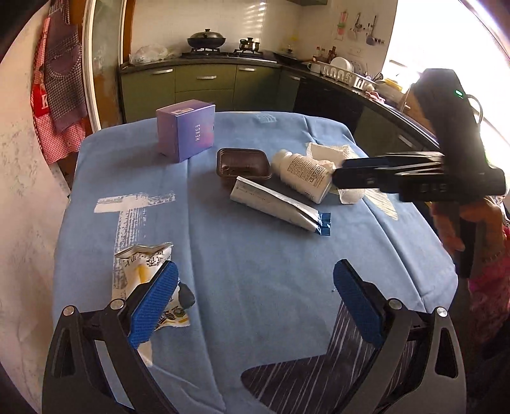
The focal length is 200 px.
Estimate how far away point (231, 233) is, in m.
0.208
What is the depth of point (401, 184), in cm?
11.0
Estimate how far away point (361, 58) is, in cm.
109.5
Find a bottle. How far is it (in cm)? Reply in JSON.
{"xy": [296, 170], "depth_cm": 24.6}
